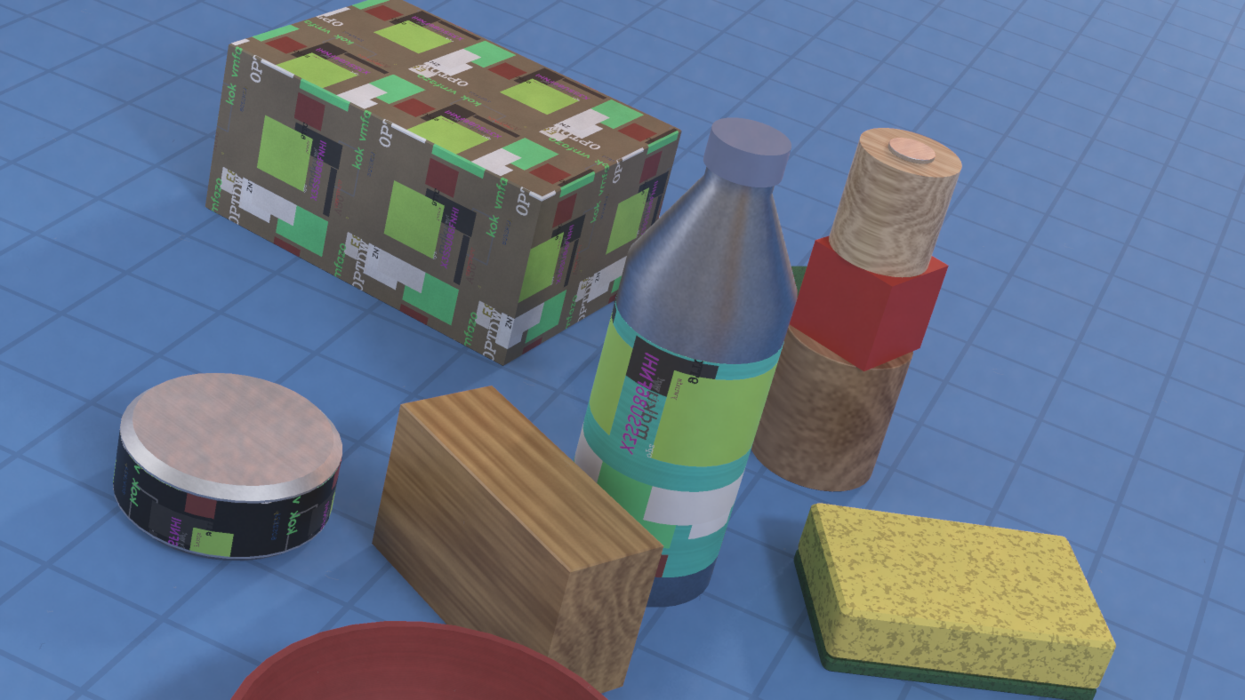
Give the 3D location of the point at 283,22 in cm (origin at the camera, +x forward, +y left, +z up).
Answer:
(124.7, 20.0, 19.3)

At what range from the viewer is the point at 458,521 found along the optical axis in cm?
77.8

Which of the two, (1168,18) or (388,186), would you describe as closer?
(388,186)

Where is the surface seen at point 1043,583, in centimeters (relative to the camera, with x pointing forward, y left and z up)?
(85.7, -17.1, -9.5)

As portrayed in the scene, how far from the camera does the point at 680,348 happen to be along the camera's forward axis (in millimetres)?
776

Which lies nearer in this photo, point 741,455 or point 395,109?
point 741,455

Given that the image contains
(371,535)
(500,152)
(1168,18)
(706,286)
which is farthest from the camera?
(1168,18)

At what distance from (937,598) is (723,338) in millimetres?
146

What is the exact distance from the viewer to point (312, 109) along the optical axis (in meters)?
0.975

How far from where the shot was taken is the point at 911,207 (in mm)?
873

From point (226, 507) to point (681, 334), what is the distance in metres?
0.180

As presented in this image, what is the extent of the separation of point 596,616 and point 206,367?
248mm

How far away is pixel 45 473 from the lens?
82.0 centimetres

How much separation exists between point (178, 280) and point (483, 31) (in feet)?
1.293

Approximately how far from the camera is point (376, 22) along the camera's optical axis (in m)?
1.049

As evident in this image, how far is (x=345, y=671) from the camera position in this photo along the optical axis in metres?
0.707

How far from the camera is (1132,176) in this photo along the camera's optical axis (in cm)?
134.3
